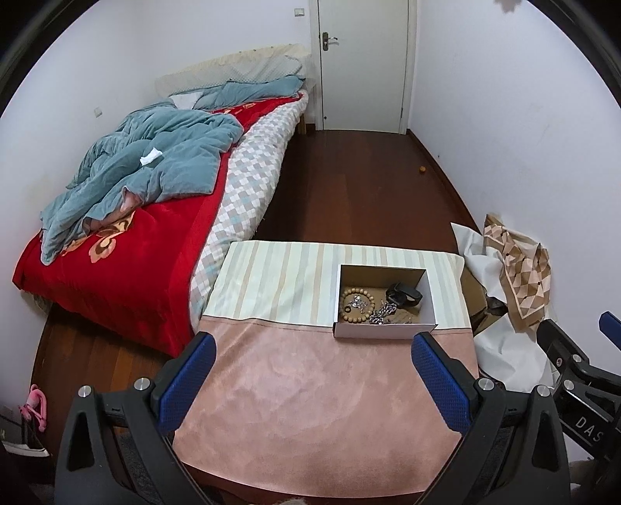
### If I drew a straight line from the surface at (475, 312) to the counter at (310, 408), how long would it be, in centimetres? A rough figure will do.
74 cm

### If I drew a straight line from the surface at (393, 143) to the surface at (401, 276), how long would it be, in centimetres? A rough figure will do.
198 cm

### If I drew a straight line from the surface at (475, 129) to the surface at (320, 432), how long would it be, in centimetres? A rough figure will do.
154 cm

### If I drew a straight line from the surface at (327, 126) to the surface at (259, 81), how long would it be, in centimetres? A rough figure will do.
84 cm

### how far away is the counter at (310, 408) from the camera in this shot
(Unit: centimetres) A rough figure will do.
35 cm

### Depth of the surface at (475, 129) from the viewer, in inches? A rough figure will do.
38 in

